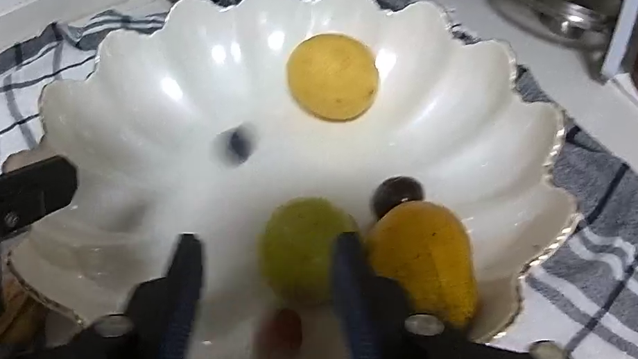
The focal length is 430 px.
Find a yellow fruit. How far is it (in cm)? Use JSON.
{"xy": [331, 69], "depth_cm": 25.2}
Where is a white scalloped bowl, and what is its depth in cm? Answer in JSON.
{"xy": [143, 128], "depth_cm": 27.8}
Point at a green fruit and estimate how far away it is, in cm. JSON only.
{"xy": [301, 232], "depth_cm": 17.4}
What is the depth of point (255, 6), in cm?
31.0
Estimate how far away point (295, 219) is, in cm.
17.8
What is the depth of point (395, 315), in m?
0.082
